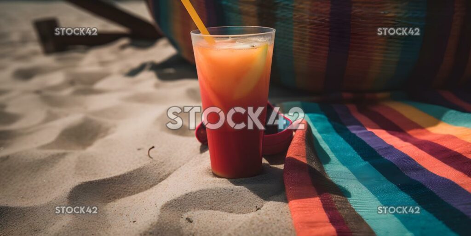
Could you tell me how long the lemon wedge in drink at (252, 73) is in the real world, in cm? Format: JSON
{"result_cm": 6.2}
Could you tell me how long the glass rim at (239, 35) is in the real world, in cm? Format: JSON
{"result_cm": 8.8}
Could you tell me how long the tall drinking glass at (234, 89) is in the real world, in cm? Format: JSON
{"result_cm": 15.1}
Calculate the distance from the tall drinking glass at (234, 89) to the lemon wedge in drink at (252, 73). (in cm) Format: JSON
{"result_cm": 2.3}
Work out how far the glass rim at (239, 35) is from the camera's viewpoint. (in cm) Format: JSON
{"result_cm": 43.2}
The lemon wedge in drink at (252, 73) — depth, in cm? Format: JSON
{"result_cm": 44.4}
